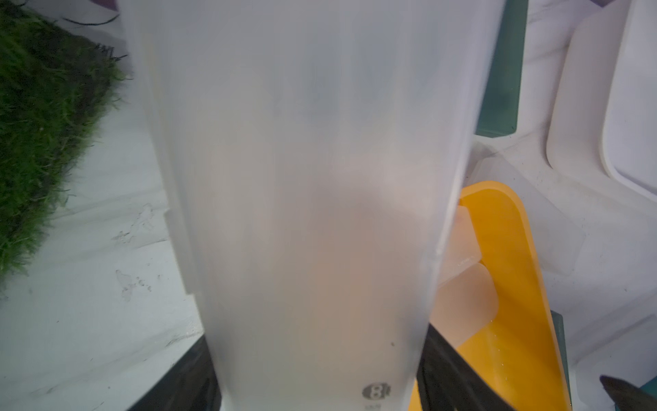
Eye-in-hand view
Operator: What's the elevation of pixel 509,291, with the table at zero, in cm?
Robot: 4.1
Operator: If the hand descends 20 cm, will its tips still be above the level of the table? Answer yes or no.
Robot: no
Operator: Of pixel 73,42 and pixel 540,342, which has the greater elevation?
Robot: pixel 540,342
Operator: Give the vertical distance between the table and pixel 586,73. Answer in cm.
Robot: 4.2
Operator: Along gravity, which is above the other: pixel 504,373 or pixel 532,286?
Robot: pixel 532,286
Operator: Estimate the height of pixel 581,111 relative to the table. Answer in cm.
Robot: 4.5
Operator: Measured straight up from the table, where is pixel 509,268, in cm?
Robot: 4.7
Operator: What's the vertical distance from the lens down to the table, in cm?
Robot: 25.3
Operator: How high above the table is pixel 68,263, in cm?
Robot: 0.0
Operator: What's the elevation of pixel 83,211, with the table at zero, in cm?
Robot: 0.0
